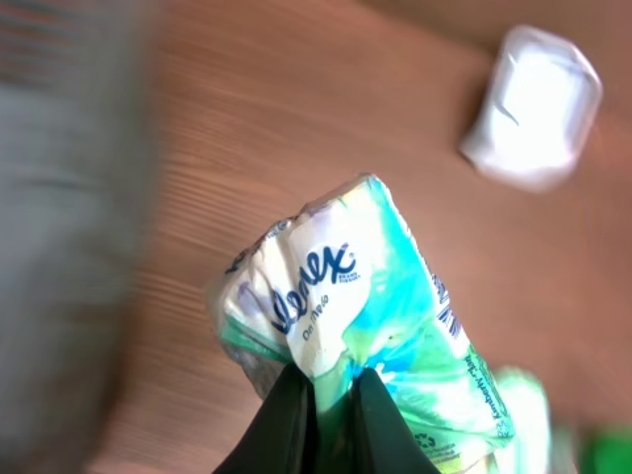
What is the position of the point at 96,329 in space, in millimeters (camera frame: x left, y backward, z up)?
(201, -395, -85)

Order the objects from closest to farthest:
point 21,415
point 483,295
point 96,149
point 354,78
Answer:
point 21,415, point 96,149, point 483,295, point 354,78

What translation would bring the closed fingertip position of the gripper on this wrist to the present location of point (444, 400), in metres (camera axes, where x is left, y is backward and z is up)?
(-0.030, -0.009, -0.006)

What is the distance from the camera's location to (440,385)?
0.103 m

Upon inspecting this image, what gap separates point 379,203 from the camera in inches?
3.82

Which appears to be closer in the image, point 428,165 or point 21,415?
point 21,415

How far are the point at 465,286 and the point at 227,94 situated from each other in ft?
1.086

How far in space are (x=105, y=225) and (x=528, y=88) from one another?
1.449 feet

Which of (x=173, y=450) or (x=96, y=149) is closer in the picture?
(x=173, y=450)

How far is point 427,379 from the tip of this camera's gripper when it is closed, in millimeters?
26

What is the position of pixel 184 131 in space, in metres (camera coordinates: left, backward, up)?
(0.135, -0.446, 0.110)

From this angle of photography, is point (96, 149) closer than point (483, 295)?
Yes

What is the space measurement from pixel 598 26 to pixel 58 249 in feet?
2.237

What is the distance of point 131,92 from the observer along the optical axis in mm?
446

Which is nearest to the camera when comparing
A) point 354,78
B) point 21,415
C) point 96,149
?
point 21,415

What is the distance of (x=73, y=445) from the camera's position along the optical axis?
1.228ft

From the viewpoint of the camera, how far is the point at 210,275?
0.421 m

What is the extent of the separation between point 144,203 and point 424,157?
11.97 inches

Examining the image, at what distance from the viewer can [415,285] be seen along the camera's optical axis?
9.7cm

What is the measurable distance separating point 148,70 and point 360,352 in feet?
1.491

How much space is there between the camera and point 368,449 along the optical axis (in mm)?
61

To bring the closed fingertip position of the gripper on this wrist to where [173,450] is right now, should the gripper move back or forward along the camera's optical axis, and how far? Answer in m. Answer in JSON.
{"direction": "forward", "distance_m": 0.290}

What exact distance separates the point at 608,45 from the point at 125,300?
64.8 centimetres

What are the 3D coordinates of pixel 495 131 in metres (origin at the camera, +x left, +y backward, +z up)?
(-0.185, -0.433, 0.109)

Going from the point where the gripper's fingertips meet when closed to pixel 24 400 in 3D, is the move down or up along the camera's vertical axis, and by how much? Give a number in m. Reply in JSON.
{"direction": "down", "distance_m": 0.108}

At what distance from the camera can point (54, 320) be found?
389 millimetres

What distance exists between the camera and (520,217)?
48.8 centimetres
